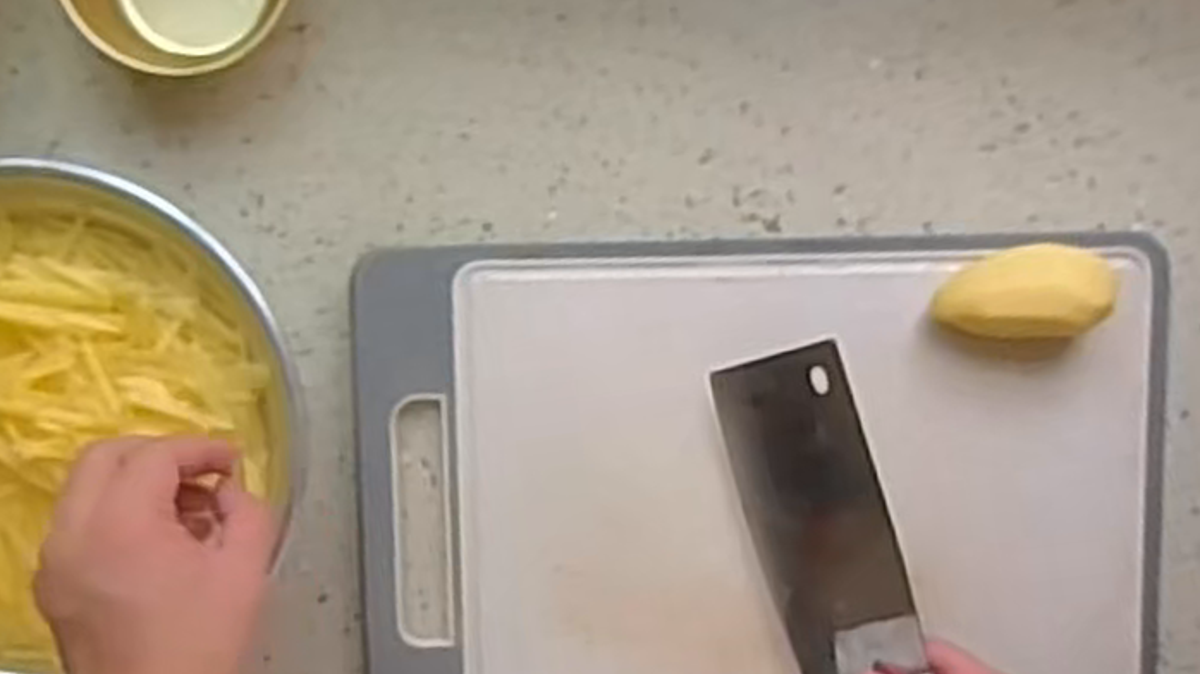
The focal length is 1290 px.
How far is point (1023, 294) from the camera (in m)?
0.63
